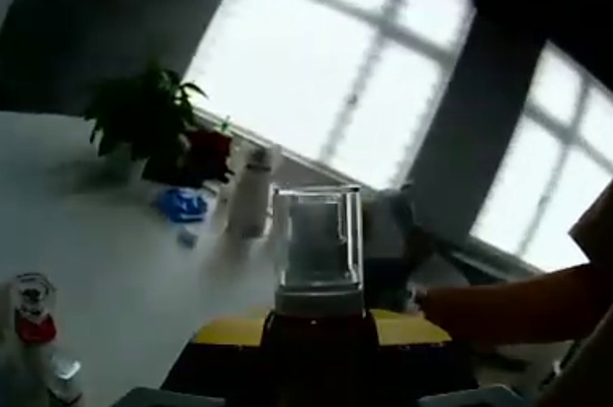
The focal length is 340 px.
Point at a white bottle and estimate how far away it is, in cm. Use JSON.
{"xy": [249, 205], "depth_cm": 89.7}
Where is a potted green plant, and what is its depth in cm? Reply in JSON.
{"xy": [142, 114], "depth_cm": 87.0}
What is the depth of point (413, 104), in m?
2.266
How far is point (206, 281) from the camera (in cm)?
64.8
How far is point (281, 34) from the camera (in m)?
2.252
